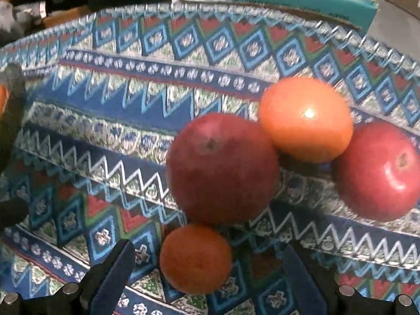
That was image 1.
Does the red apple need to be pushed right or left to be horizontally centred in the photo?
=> left
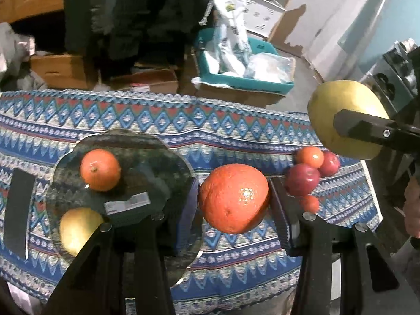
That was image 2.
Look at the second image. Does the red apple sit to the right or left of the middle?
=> right
